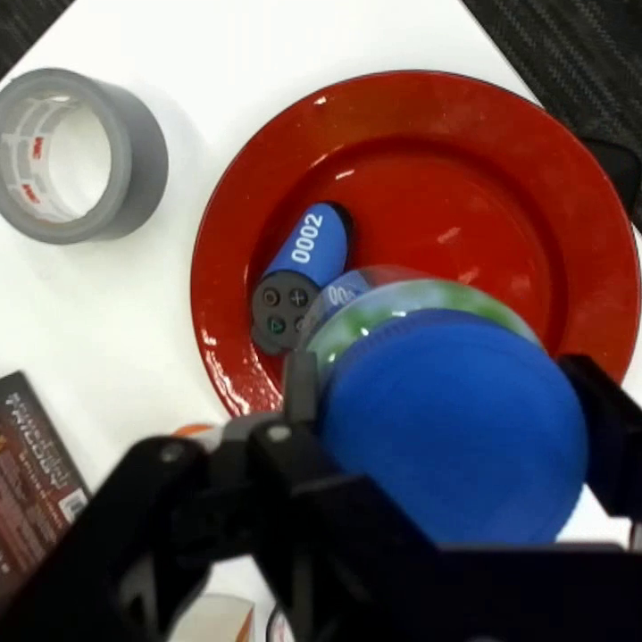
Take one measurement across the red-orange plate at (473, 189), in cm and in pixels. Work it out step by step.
Real span: about 24.5 cm
Edge pixels: (194, 254), (626, 215)
Apparent span = sqrt((626 - 194)^2 + (254 - 215)^2) = 434 px
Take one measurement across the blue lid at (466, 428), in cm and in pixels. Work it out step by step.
Real span: about 5.9 cm
Edge pixels: (359, 341), (570, 512)
Apparent span = sqrt((570 - 359)^2 + (512 - 341)^2) = 272 px
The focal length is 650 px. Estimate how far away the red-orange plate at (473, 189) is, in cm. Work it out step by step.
Distance = focal length * real span / apparent span = 650 * 24.5 / 434 = 36.7 cm
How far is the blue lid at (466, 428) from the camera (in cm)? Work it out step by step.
Distance = focal length * real span / apparent span = 650 * 5.9 / 272 = 14.1 cm
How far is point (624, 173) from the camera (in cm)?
105.1
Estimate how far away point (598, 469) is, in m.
0.142
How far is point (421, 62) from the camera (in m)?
0.376
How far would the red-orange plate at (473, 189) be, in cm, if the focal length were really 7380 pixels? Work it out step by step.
Distance = focal length * real span / apparent span = 7380 * 24.5 / 434 = 416.6 cm
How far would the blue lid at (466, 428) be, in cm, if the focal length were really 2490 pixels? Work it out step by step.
Distance = focal length * real span / apparent span = 2490 * 5.9 / 272 = 54.0 cm
